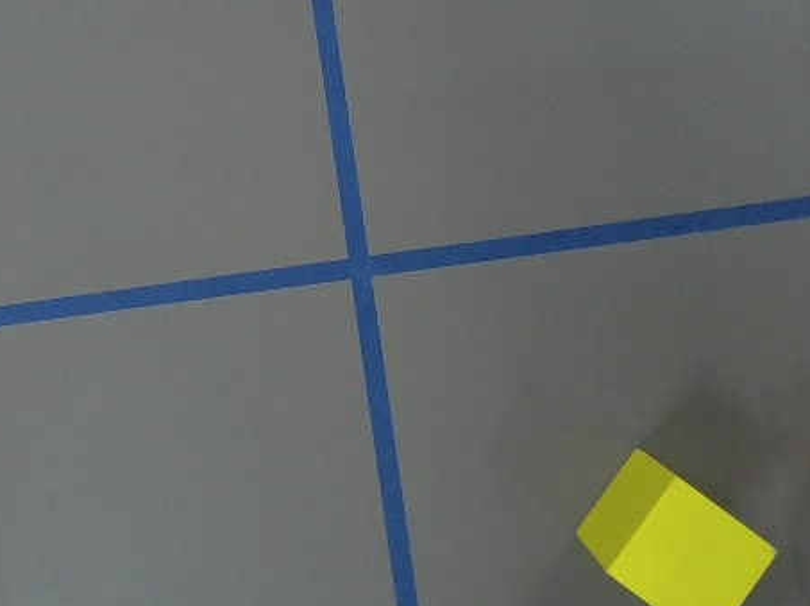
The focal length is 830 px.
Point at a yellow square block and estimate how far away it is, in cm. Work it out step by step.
Position in the image: (683, 555)
Edge pixels: (638, 594), (708, 499)
Span in pixels = √((708 − 638)² + (594 − 499)²) = 118 px
Physical span ≈ 4.8 cm
Distance from the camera = focal length × physical span ÷ span in pixels = 830 × 4.8 ÷ 118 = 33.8 cm
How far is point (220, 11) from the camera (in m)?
0.417
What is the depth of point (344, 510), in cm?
40.0
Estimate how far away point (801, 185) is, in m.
0.393
